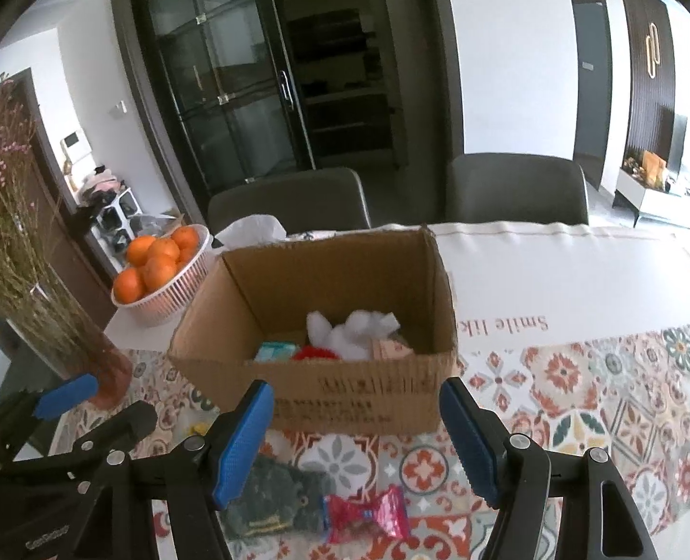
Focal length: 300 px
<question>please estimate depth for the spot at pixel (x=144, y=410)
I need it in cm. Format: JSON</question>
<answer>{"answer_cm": 11.3}</answer>
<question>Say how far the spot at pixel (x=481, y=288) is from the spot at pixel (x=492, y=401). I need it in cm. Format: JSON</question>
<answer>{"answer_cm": 18.4}</answer>
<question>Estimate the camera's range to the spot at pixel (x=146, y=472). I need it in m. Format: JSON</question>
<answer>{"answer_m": 0.059}</answer>
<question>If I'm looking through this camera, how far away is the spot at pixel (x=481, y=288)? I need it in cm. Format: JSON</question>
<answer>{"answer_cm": 40.8}</answer>
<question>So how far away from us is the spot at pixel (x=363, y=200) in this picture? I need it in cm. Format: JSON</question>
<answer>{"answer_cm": 57.3}</answer>
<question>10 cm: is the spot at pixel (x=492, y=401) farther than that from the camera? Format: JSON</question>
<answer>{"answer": true}</answer>
